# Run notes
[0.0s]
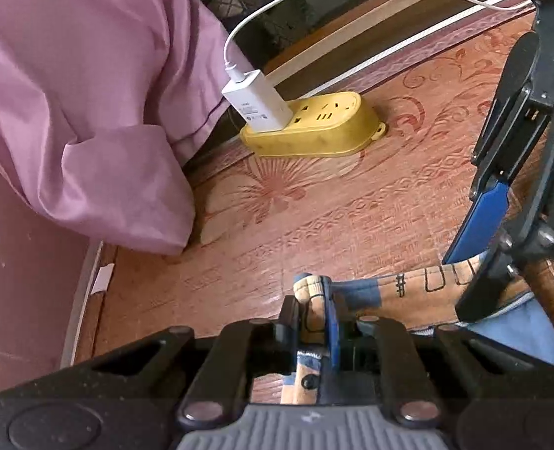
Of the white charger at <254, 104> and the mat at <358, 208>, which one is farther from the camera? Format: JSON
{"value": "white charger"}

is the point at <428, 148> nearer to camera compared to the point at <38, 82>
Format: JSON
{"value": true}

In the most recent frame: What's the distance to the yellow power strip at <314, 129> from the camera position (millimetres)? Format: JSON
{"value_mm": 312}

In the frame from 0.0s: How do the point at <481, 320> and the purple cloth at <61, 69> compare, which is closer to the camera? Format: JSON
{"value": "point at <481, 320>"}

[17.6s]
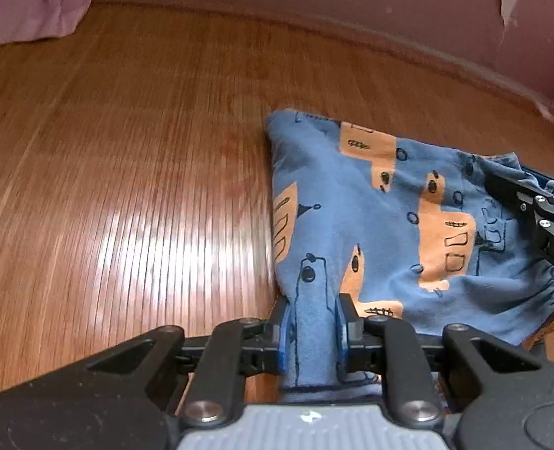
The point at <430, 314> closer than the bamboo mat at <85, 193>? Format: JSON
{"value": true}

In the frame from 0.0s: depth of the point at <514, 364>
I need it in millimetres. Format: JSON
{"value_mm": 66}

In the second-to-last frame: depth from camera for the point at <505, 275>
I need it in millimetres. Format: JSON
{"value_mm": 131}

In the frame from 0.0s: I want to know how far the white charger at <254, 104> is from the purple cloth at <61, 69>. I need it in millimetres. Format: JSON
{"value_mm": 275}

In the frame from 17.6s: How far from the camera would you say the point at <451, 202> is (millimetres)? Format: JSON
{"value_mm": 227}

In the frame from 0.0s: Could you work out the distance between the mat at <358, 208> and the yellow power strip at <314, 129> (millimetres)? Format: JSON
{"value_mm": 86}

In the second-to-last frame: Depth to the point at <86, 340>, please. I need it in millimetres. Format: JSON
{"value_mm": 420}

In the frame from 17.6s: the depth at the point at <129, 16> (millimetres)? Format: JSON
{"value_mm": 361}

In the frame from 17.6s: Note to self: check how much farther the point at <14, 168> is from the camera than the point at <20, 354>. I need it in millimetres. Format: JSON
{"value_mm": 61}

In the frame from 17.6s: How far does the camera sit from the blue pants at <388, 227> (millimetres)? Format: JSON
{"value_mm": 197}

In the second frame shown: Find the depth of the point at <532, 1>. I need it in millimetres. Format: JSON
{"value_mm": 454}

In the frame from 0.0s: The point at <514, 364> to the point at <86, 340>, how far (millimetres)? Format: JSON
{"value_mm": 483}

